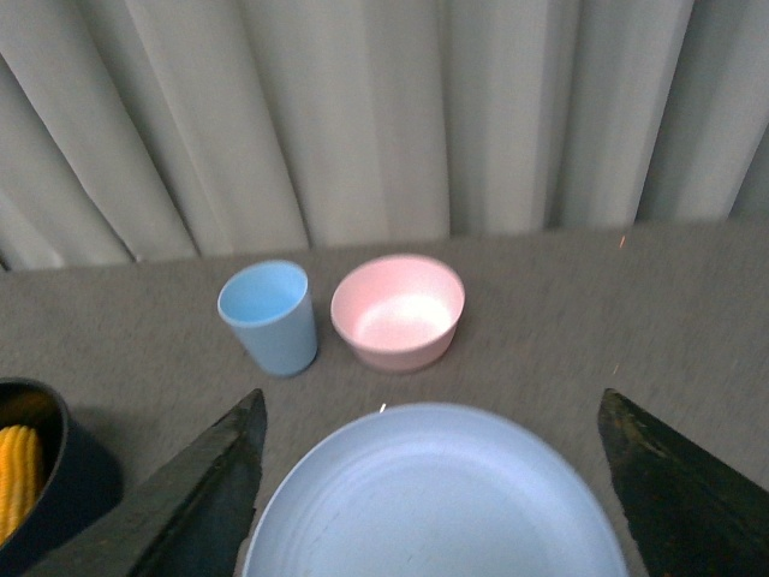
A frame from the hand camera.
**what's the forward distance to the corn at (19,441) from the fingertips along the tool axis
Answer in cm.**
19.0

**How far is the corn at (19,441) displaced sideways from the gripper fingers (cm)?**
29.9 left

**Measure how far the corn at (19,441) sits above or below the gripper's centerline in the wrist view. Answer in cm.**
22.0 down

